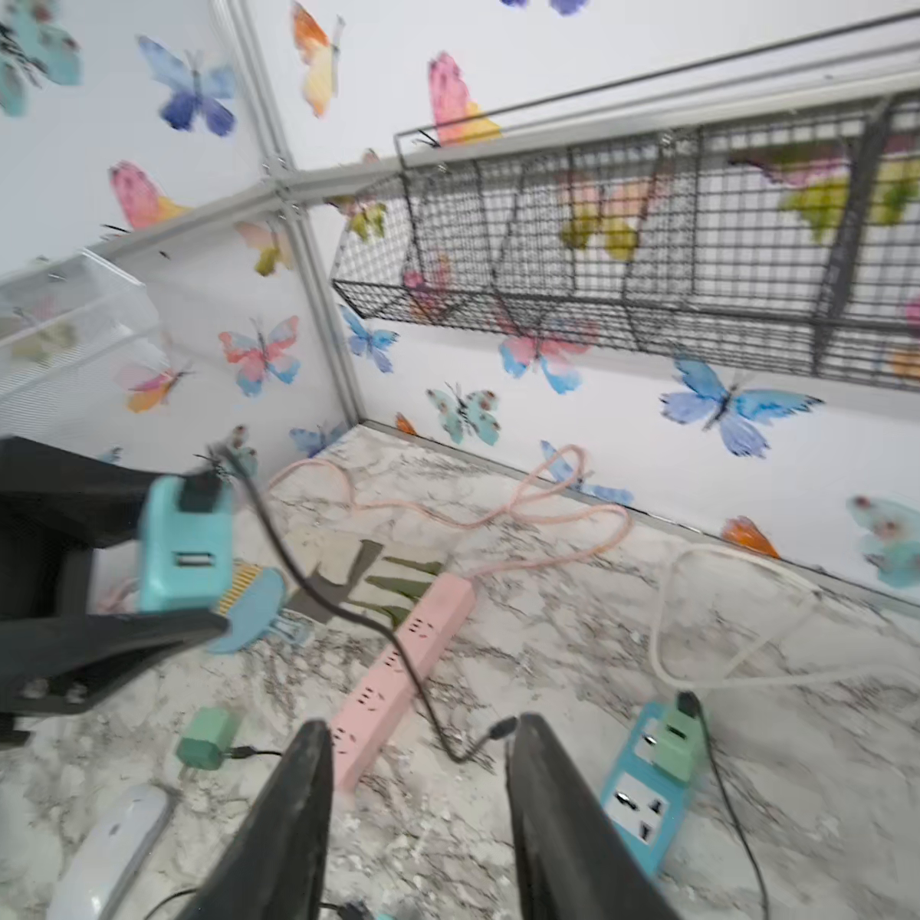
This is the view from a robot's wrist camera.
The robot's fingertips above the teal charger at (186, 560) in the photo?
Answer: no
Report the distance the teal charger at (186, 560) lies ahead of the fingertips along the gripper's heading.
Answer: about 6.6 cm
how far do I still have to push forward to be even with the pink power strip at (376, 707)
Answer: about 26.8 cm
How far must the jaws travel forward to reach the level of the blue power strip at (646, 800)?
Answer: about 16.8 cm
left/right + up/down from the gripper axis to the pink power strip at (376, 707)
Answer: left by 3.2 cm; down by 31.9 cm
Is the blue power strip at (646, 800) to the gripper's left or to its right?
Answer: right
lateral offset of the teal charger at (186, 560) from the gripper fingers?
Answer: left by 7.0 cm
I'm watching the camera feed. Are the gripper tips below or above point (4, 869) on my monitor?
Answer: above
